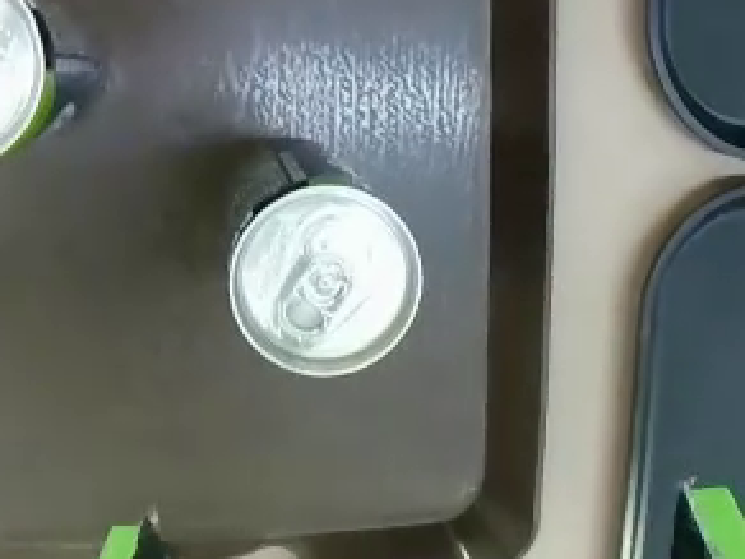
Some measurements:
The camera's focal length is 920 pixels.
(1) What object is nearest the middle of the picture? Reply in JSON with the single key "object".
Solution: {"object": "drink can"}
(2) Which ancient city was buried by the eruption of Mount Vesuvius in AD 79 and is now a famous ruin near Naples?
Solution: Pompeii was buried by the eruption of Mount Vesuvius.
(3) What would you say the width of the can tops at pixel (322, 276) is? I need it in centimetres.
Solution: A grasp on the can tops at pixel (322, 276) requires a jaw opening of about 5.2 centimeters.
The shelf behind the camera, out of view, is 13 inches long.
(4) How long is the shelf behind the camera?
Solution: 13 inches
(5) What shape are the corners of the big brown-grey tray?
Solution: Rounded
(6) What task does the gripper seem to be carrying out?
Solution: It seems to be picking up or placing cans on a tray.
